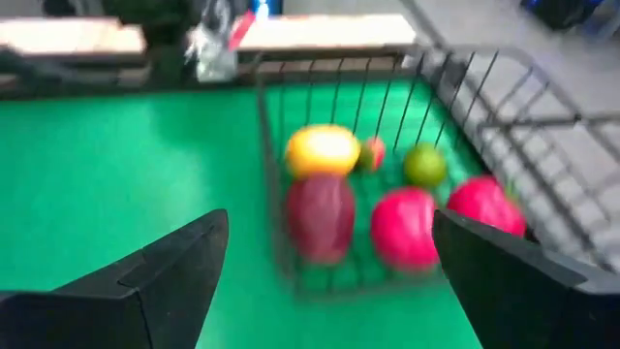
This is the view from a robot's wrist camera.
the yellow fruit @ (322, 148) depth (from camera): 315 mm.
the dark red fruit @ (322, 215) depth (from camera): 263 mm.
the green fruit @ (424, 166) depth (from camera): 337 mm.
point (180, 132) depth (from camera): 376 mm.
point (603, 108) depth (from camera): 1927 mm.
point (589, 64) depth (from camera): 2218 mm.
